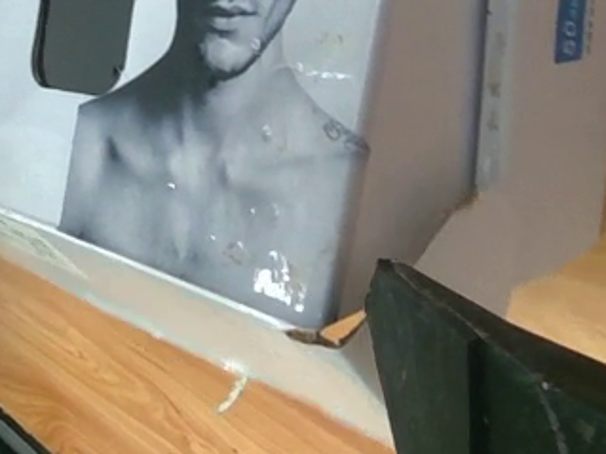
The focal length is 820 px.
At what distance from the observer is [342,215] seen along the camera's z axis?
6.26 inches

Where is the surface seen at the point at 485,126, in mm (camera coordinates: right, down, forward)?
(37, -21, 178)

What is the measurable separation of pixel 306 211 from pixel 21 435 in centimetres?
41.2

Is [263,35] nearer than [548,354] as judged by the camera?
No

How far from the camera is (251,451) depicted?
35.3 centimetres

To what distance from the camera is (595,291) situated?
0.240m

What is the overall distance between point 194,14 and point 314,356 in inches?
3.12

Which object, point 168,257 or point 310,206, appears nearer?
point 310,206

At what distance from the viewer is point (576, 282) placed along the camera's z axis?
242mm

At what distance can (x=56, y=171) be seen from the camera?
0.213 m

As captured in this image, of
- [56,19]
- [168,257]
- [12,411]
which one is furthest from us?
[12,411]

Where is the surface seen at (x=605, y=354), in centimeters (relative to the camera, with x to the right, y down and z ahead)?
(8.0, 3.4, 24.2)

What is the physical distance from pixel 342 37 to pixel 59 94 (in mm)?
92

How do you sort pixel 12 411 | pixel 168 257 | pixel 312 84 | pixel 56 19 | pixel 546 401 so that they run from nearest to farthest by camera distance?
1. pixel 546 401
2. pixel 312 84
3. pixel 168 257
4. pixel 56 19
5. pixel 12 411

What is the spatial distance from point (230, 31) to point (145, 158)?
38mm

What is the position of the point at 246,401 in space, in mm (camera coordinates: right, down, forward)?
(-25, 73, 349)

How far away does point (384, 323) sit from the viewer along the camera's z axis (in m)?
0.143

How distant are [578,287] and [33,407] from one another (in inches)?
13.84

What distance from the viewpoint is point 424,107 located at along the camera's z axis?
166 mm

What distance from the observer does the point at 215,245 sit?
17.5cm

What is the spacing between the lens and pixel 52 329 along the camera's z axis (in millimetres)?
449

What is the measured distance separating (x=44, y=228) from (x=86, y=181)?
0.066ft

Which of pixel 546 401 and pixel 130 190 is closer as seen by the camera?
pixel 546 401
